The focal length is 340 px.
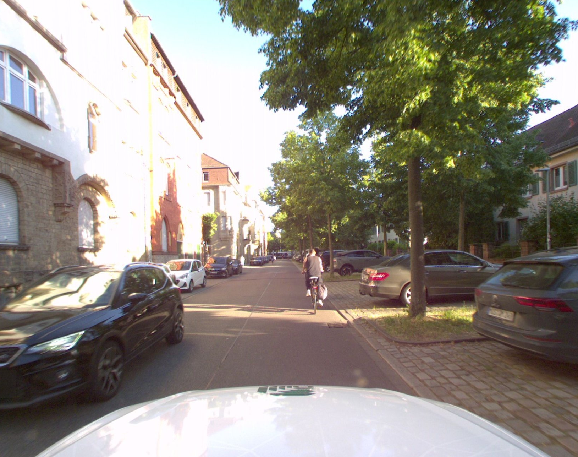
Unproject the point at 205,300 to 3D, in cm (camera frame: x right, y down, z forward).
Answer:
(-300, 258, 1209)

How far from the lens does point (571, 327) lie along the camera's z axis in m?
3.68

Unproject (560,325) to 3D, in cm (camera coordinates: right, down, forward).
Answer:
(290, 103, 369)

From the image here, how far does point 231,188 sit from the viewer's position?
167 feet

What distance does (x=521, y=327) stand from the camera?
13.0ft

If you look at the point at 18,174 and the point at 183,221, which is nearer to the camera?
the point at 18,174

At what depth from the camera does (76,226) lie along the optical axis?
13.2 meters

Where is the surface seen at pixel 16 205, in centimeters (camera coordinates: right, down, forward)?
(-847, -69, 1054)

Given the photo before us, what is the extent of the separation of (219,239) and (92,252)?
1419 inches

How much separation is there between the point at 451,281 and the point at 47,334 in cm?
885

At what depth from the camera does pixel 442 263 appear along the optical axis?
924cm

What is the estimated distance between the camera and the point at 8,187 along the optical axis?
10.3 metres

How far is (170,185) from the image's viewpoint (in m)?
23.9

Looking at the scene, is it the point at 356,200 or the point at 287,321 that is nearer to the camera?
the point at 287,321

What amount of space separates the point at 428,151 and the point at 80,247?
13.7 meters

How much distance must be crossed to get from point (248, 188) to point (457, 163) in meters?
66.0

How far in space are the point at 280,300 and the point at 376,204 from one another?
746 inches

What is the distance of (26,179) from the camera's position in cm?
1080

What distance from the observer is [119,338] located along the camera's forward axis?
3.96 meters

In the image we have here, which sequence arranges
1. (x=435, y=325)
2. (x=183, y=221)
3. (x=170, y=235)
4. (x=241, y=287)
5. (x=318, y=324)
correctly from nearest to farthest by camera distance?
1. (x=435, y=325)
2. (x=318, y=324)
3. (x=241, y=287)
4. (x=170, y=235)
5. (x=183, y=221)

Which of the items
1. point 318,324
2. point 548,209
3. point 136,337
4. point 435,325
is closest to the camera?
point 136,337

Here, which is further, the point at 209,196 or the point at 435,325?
the point at 209,196

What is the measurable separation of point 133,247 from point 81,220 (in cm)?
473
